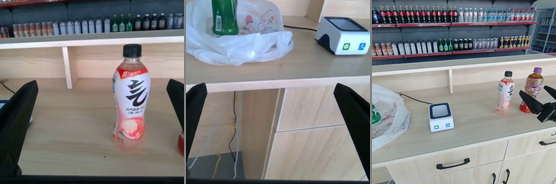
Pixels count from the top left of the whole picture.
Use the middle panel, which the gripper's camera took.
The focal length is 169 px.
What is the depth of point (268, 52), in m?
0.318
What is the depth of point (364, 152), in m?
0.095
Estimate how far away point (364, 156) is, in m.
0.095
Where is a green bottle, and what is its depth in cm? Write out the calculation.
Position in the image: (224, 16)
Endpoints: (213, 17), (236, 17)
Size in the image = 236 - 213 = 23 px
Real size ~ 5.6 cm
Distance from the camera = focal length * real size / size in the image = 169 * 5.6 / 23 = 41.1 cm
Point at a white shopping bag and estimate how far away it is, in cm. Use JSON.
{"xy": [234, 43], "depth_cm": 25.3}
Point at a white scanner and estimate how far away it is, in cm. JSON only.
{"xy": [345, 35], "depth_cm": 39.9}
